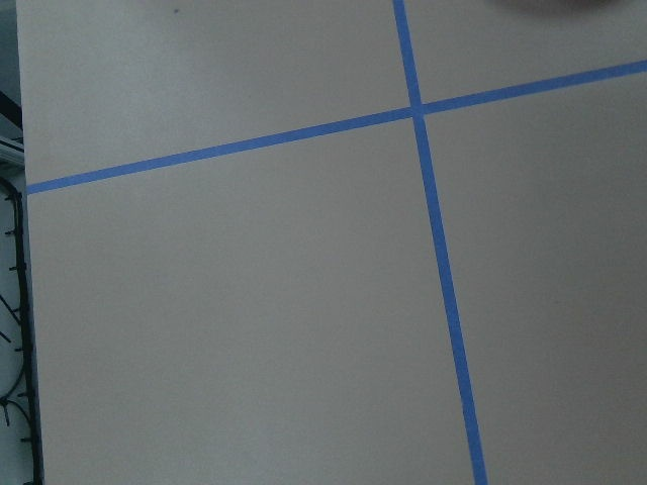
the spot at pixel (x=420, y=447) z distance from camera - 379 mm
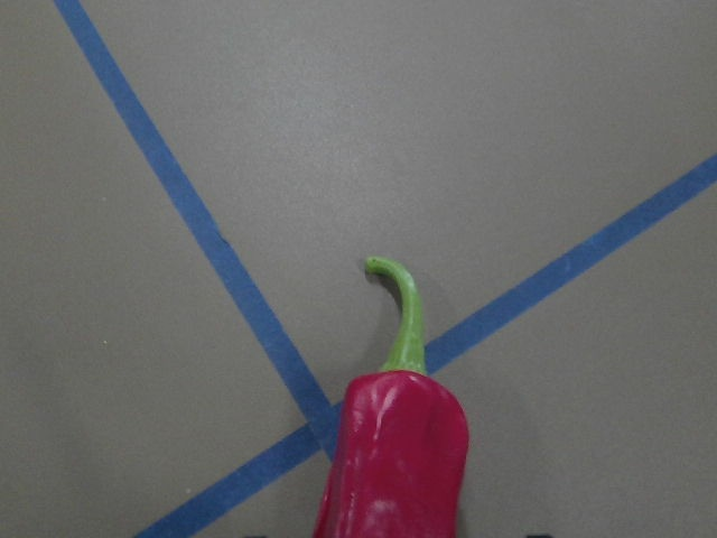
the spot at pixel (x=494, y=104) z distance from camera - 227 mm
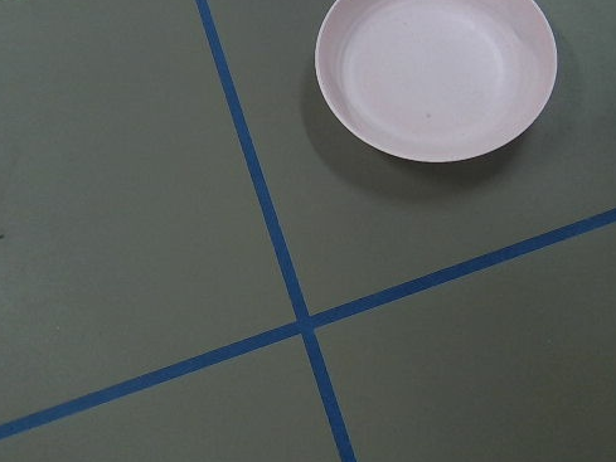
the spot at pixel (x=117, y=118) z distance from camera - 528 mm
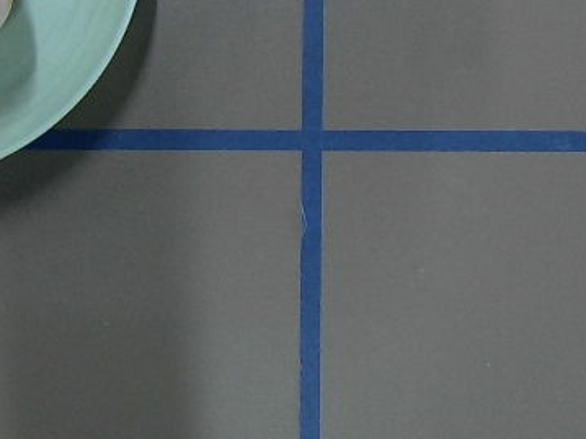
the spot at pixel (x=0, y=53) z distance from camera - 357 mm
